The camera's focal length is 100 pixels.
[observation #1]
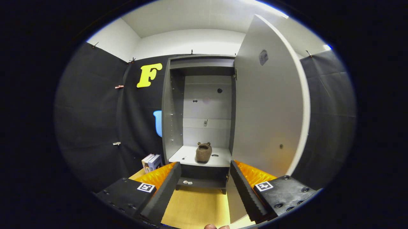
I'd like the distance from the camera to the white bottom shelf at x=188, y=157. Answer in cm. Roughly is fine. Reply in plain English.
Looking through the camera, the white bottom shelf at x=188, y=157 is about 55 centimetres away.
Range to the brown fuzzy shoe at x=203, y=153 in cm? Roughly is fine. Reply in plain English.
Measured from the camera, the brown fuzzy shoe at x=203, y=153 is 50 centimetres away.
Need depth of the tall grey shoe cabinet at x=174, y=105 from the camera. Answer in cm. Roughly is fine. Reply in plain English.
The image puts the tall grey shoe cabinet at x=174, y=105 at a depth of 58 centimetres.
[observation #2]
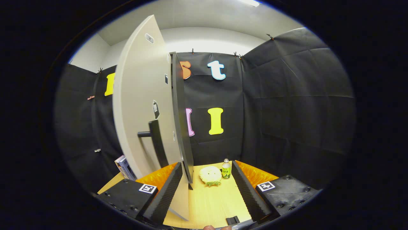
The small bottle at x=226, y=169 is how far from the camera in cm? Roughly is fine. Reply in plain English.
Measured from the camera, the small bottle at x=226, y=169 is 66 centimetres away.
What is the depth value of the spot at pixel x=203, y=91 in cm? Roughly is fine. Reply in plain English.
The spot at pixel x=203, y=91 is at a depth of 102 centimetres.
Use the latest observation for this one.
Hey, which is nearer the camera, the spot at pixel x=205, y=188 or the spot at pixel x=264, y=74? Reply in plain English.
Weighing the spot at pixel x=205, y=188 against the spot at pixel x=264, y=74 for camera distance, the nearer is the spot at pixel x=205, y=188.
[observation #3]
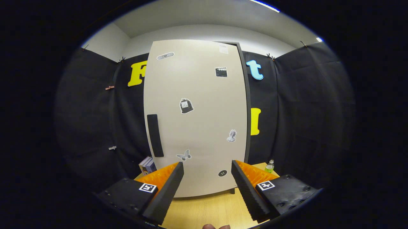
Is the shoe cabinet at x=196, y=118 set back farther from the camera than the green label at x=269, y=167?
nope
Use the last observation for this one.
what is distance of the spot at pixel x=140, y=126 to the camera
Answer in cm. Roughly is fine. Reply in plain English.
The z-distance from the camera to the spot at pixel x=140, y=126 is 75 centimetres.
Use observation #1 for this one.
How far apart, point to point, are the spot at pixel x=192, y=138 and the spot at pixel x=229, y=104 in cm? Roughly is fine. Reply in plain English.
The real-world distance between the spot at pixel x=192, y=138 and the spot at pixel x=229, y=104 is approximately 40 centimetres.
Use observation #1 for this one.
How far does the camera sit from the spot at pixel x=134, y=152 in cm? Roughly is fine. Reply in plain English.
The image puts the spot at pixel x=134, y=152 at a depth of 84 centimetres.
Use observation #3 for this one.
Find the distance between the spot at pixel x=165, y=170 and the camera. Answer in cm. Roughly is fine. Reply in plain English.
The spot at pixel x=165, y=170 lies at roughly 11 centimetres from the camera.
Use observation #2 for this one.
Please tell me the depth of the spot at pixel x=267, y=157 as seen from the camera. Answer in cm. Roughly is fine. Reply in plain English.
The depth at the spot at pixel x=267, y=157 is 83 centimetres.
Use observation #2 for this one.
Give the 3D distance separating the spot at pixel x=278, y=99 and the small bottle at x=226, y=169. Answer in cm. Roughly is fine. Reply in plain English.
A string stretched from the spot at pixel x=278, y=99 to the small bottle at x=226, y=169 would measure 73 centimetres.
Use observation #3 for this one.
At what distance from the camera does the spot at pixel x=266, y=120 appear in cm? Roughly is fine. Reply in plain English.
Measured from the camera, the spot at pixel x=266, y=120 is 98 centimetres away.
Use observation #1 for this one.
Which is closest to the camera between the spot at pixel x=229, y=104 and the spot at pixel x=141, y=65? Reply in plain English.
For the spot at pixel x=229, y=104 versus the spot at pixel x=141, y=65, closer to the camera is the spot at pixel x=229, y=104.
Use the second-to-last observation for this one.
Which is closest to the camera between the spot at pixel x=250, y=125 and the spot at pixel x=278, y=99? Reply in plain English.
The spot at pixel x=250, y=125 and the spot at pixel x=278, y=99 differ in depth, and the closer of them is the spot at pixel x=278, y=99.
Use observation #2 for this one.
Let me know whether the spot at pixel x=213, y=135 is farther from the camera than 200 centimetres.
nope
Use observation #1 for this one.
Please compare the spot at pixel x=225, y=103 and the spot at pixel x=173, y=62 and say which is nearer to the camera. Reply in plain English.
Of the spot at pixel x=225, y=103 and the spot at pixel x=173, y=62, nearest the camera position is the spot at pixel x=173, y=62.
